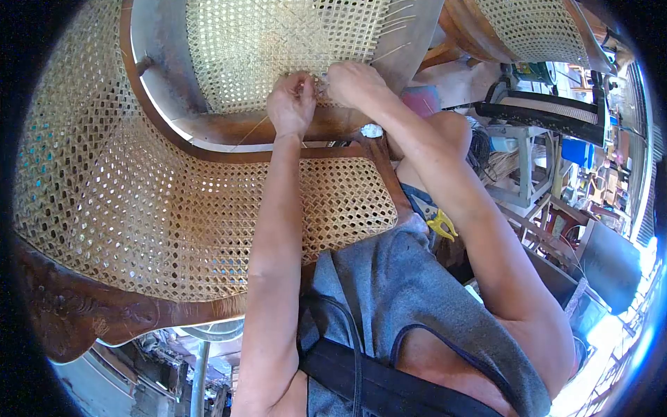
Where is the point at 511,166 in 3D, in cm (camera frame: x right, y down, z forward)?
(111.6, -26.9, 98.4)

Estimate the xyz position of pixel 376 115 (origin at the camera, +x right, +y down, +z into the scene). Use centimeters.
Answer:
(6.0, -13.3, 28.1)

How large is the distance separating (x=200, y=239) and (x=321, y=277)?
21.0cm

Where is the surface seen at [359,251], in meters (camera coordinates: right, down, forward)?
(0.041, 0.068, 0.333)

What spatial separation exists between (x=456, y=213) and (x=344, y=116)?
32.5 centimetres

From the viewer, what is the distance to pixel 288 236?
29.8cm

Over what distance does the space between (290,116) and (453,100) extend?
936 millimetres

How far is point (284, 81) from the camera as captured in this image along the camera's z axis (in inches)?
12.16

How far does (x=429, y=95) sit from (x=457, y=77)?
0.810ft

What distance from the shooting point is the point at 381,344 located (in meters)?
0.20

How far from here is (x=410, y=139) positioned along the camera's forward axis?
0.901ft

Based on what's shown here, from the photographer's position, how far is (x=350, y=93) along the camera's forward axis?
0.28m

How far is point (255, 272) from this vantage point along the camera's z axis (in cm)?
26.7

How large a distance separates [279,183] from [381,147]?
0.30 metres

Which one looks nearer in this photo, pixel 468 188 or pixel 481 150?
pixel 468 188

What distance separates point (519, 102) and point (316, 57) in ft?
3.83

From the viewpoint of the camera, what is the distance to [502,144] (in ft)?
2.70

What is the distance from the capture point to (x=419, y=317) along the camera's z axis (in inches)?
8.24

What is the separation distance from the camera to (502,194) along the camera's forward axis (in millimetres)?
917
